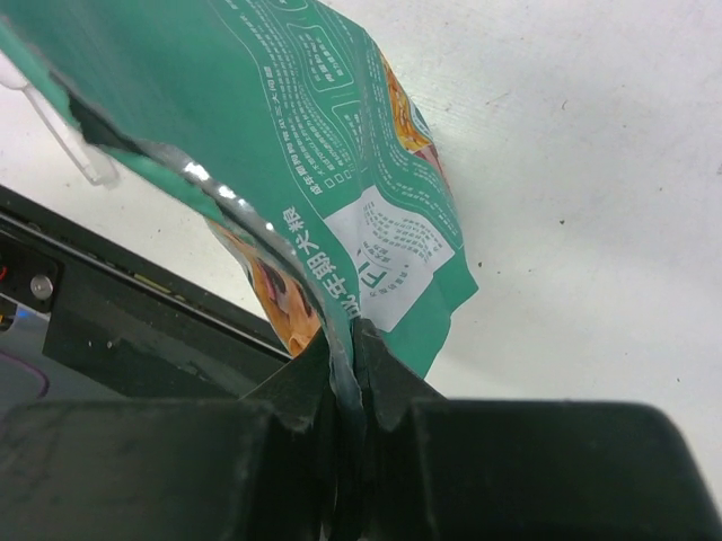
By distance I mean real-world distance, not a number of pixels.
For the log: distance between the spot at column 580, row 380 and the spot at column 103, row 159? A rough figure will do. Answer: approximately 55 centimeters
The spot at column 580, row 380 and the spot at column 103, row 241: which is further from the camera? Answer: the spot at column 103, row 241
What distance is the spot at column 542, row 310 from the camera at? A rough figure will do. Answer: approximately 43 centimeters
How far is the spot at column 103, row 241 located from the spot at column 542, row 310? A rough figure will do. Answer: approximately 48 centimeters
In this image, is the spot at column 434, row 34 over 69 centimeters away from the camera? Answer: no
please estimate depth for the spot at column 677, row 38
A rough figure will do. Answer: approximately 37 centimeters
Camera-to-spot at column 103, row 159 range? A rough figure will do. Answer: approximately 49 centimeters
